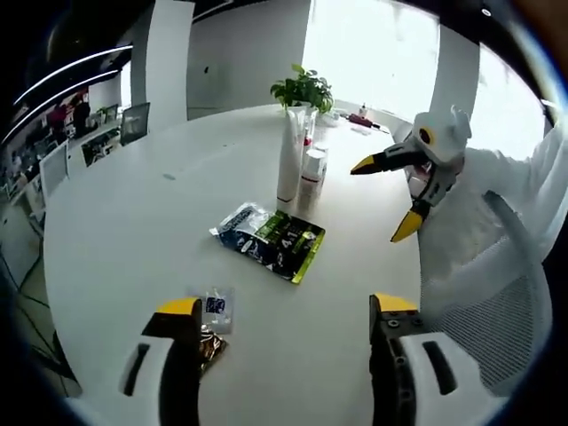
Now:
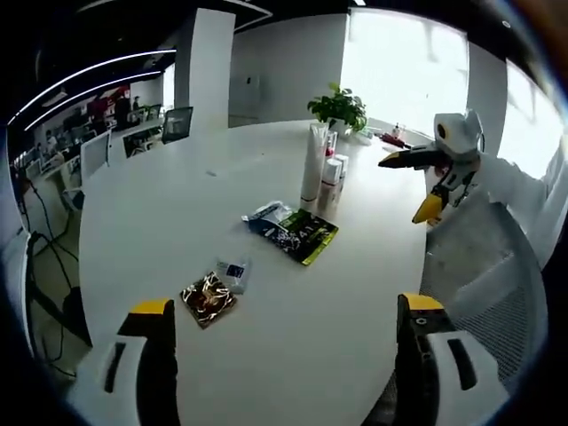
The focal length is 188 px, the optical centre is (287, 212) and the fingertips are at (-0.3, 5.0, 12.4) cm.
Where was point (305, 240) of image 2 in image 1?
[290, 251]
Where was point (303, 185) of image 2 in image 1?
[280, 184]
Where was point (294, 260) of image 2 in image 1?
[281, 278]
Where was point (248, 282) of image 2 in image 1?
[233, 317]
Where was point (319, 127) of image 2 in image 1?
[296, 113]
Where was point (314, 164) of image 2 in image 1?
[292, 158]
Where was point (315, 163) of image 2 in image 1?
[293, 157]
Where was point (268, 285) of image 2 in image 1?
[257, 317]
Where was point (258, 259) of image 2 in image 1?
[240, 283]
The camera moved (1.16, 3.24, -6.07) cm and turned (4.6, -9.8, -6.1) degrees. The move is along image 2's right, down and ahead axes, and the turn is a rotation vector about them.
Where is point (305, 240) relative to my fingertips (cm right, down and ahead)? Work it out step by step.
Match in image 1: (290, 251)
Lens distortion: small
With the camera's turn undone = (290, 251) rotated by (-4.6, 9.8, 6.1) degrees = (318, 270)
Disparity in y = 270 - 240 = 30 px
Pixels from centre = 270 - 212 = 58 px
Depth = (focal length * move down - pixels from centre * move ahead) / disparity = (188 * 3.24 - 58 * (-6.07)) / 30 = (609.12 - (-352.06)) / 30 = 961.18 / 30 = 32.0 cm
Right of the camera = (x - centre x) * depth / focal length = (305 - 287) * 32.0 / 188 = 3.1 cm
Down from the camera = (y - centre y) * depth / focal length = (240 - 212) * 32.0 / 188 = 4.8 cm
Offset = (right, down, depth) - fingertips = (3.1, 4.8, 32.0) - (-0.3, 5.0, 12.4) = (3.4, -0.2, 19.6) cm
Is that point where the fingertips would close? no
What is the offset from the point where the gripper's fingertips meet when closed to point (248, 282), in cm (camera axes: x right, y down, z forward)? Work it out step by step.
Match in image 1: (233, 317)
Lens distortion: too large to triangulate
Estimated depth: about 24.9 cm
Right of the camera: about -5.6 cm
Down from the camera: about 9.9 cm
Offset = (right, down, depth) - fingertips = (-5.6, 9.9, 24.9) - (-0.3, 5.0, 12.4) = (-5.3, 4.9, 12.5) cm
Is that point where the fingertips would close? no
